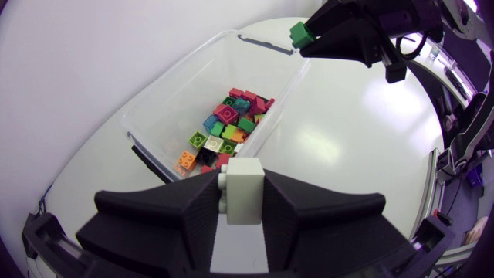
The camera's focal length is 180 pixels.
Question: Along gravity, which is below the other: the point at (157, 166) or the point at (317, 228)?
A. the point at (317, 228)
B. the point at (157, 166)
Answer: B

